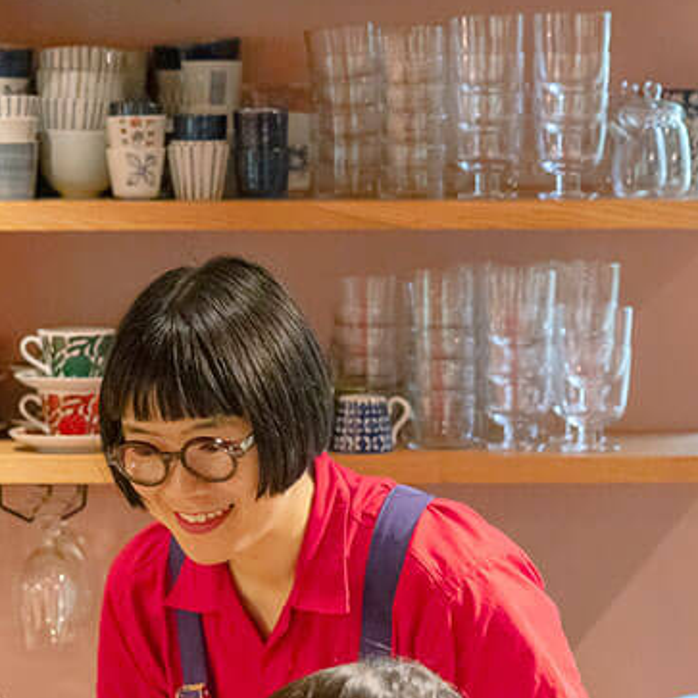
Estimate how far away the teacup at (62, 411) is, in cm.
273.4
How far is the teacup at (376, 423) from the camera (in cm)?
267.2
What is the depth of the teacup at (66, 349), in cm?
273.8
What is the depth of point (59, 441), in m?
2.740
